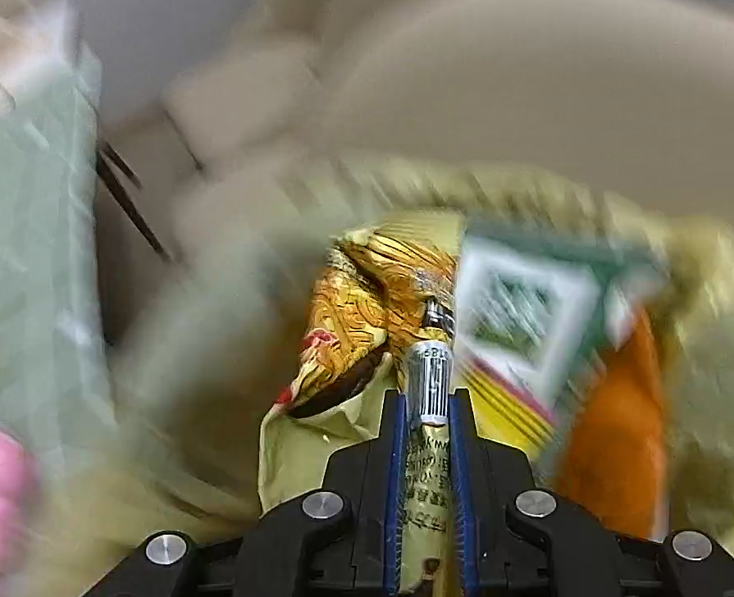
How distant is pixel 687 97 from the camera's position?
0.459 feet

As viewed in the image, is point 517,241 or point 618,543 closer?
point 618,543

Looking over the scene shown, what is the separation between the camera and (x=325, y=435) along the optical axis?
0.125m

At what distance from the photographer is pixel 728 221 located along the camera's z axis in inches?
5.60

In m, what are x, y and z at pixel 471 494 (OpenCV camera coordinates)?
(0.018, 0.035, 0.084)

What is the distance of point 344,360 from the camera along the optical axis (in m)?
0.127

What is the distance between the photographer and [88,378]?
221 mm

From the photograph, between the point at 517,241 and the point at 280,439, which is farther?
the point at 517,241

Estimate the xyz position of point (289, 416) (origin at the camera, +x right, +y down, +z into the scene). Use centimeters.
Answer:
(-2.0, 3.0, 12.6)

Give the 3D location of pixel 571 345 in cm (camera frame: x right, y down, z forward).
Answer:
(6.4, 1.5, 15.0)

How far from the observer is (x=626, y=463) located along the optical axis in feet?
0.452

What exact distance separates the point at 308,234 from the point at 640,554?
4.94 inches

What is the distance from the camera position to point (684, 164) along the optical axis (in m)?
0.147

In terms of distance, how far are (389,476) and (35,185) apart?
15.49 inches

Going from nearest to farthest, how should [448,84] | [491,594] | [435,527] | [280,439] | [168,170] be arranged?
[491,594], [435,527], [280,439], [448,84], [168,170]

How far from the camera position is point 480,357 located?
0.502 ft

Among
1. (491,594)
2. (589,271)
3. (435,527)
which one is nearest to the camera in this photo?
(491,594)

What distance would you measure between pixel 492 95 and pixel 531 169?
3.2 cm

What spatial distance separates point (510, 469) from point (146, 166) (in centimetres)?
199.7

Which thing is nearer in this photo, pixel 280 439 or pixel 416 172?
pixel 280 439

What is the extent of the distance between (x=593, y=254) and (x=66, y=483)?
0.768 feet

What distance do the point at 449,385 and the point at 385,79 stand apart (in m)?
0.139

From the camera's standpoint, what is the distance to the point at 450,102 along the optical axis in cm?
18.7
